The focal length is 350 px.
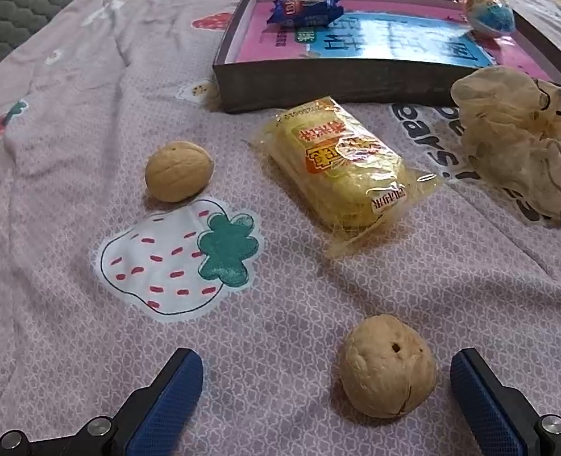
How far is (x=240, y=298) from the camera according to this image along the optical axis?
0.440ft

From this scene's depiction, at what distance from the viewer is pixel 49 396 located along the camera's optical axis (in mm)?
110

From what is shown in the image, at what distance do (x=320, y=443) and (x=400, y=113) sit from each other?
198 mm

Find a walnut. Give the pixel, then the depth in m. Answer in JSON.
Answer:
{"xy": [387, 366], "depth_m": 0.096}

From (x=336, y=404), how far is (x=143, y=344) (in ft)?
0.248

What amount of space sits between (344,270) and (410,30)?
27.9 cm

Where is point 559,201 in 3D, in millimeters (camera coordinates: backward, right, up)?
(-129, 132, 16)

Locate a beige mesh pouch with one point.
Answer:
[529, 146]

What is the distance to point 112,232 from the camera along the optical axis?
15.9cm

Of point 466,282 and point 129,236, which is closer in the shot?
point 466,282

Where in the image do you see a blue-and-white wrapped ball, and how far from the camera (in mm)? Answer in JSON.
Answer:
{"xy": [490, 13], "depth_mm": 253}

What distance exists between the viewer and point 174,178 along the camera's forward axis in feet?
0.526

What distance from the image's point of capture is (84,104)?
24.6cm

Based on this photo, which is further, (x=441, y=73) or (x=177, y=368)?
(x=441, y=73)

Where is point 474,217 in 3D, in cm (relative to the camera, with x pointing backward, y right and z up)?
(-14.6, 9.0, 0.6)

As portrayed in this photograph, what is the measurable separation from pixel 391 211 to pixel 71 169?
0.190m

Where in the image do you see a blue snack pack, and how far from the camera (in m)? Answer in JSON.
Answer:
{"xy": [307, 9], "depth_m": 0.285}

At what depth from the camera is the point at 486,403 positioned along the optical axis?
73 millimetres

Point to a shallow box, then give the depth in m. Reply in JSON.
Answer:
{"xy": [336, 86], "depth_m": 0.214}

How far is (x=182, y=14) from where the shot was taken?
1.170ft

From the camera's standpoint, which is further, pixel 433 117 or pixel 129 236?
pixel 433 117

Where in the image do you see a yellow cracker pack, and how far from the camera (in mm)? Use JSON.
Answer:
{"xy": [347, 163], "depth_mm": 142}

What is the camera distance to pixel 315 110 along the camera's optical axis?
171mm
